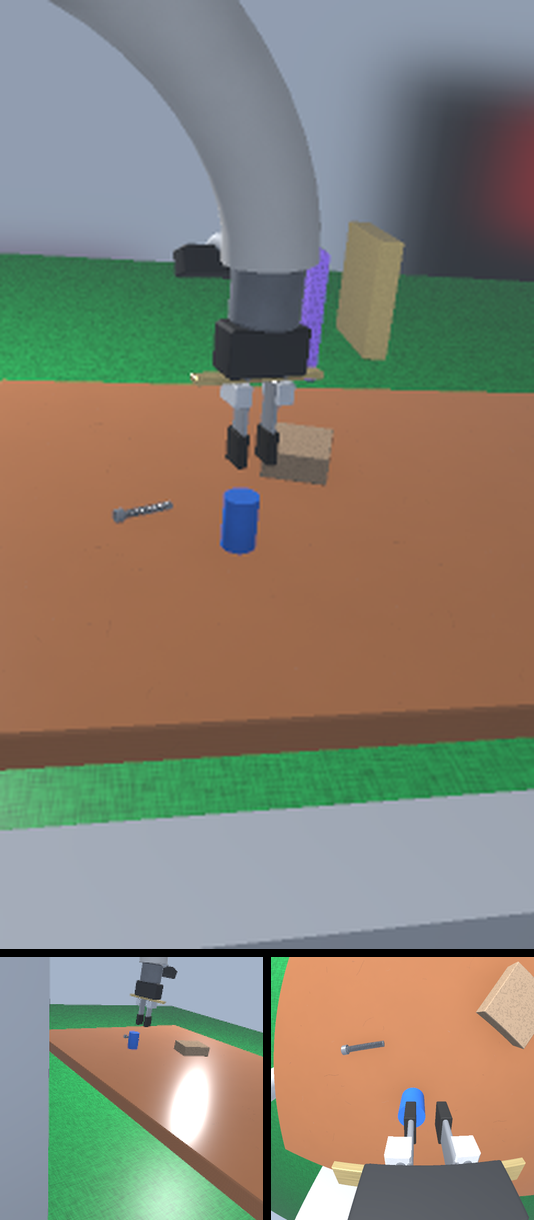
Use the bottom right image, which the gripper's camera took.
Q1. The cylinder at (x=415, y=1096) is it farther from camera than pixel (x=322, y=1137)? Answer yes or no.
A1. No

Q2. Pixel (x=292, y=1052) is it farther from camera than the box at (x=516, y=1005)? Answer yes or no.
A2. Yes

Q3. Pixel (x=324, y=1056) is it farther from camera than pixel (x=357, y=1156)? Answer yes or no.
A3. No

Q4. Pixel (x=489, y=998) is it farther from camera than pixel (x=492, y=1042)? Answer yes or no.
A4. No

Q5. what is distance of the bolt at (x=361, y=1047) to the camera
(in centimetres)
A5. 19.6 centimeters

